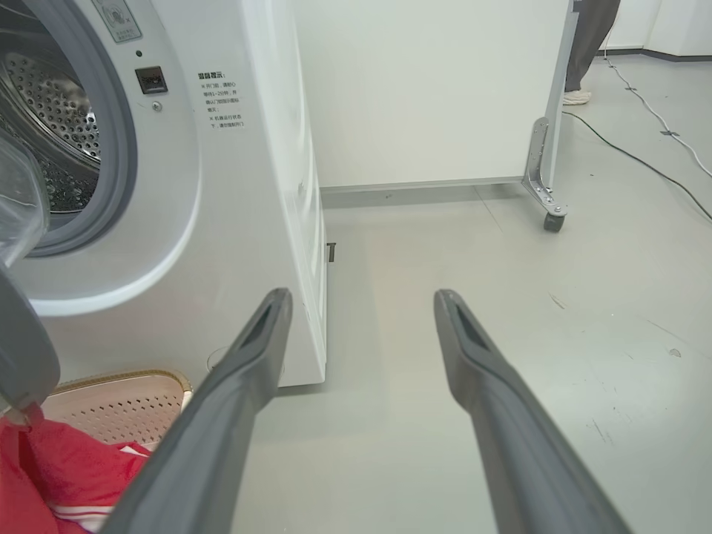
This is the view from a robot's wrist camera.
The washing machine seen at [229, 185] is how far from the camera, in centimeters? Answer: 35.6 centimeters
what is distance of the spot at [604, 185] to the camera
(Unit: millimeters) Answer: 1097 millimeters
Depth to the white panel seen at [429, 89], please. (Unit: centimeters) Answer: 85.9 centimeters
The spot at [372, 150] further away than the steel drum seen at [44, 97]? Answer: yes
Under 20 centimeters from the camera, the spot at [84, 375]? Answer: no
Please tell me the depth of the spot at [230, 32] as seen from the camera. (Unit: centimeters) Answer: 28.9 centimeters
